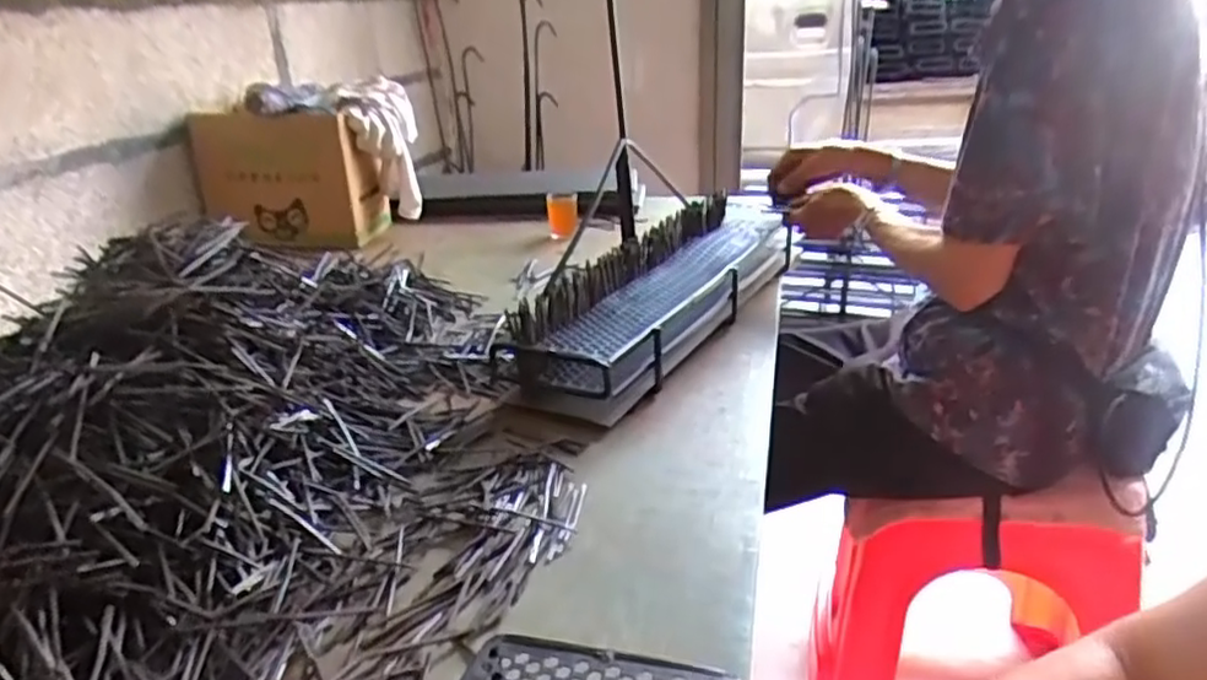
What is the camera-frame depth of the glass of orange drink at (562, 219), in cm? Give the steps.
Edge pixels: (562, 195), (562, 239)
Actual size parallel to the image plane ~ 8.0 cm
Size in pixels = 239 - 195 = 44 px
Focal length ~ 800 px
Depth = focal length * actual size / size in pixels = 800 * 8.0 / 44 = 145.5 cm
